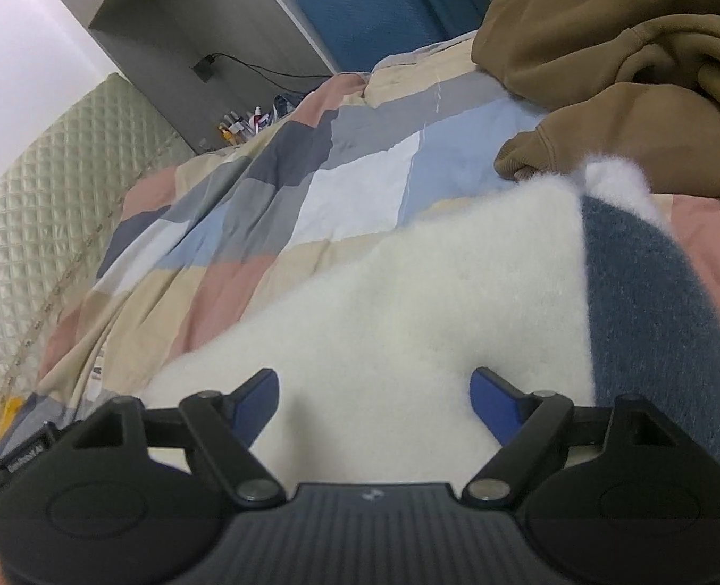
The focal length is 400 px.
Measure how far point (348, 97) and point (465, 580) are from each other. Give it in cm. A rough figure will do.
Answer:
roughly 70 cm
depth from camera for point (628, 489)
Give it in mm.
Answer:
roughly 47 mm
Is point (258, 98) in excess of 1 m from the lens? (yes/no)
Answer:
yes
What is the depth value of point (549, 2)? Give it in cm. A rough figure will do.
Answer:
roughly 27 cm
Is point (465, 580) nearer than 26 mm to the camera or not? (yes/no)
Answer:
no
